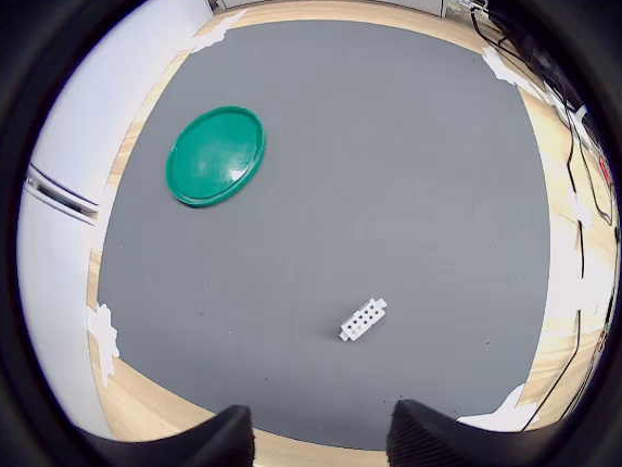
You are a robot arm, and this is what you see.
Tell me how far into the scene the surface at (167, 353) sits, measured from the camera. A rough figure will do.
about 191 mm
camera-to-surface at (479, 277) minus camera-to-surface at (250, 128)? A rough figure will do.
about -45 mm
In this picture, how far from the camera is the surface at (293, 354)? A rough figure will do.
about 179 mm
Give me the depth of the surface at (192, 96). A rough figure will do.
about 244 mm
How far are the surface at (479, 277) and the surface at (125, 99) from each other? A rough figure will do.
about 373 mm
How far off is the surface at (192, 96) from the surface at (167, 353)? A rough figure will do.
about 233 mm
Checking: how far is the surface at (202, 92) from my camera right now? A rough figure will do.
about 242 mm
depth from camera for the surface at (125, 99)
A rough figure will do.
about 226 mm
